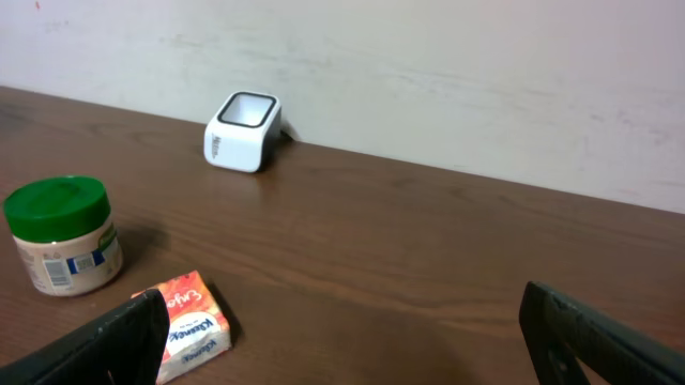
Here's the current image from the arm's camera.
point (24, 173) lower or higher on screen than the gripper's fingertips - higher
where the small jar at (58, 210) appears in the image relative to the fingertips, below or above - above
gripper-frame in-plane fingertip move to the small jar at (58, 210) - left: 21 cm and down: 5 cm
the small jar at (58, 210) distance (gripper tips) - 26 cm
